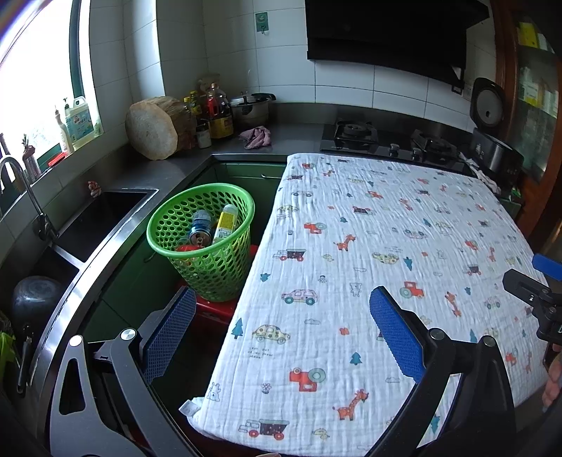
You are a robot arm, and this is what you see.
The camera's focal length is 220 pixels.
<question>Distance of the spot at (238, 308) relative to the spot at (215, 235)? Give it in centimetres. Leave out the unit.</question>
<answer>19.4</answer>
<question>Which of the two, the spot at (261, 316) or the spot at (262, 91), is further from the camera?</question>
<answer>spot at (262, 91)</answer>
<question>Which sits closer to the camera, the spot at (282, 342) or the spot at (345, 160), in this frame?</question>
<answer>spot at (282, 342)</answer>
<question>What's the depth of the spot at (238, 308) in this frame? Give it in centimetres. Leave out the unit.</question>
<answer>30.9</answer>
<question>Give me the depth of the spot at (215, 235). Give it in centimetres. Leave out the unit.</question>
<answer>45.2</answer>
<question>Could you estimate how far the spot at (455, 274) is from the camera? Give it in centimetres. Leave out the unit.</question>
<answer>31.3</answer>
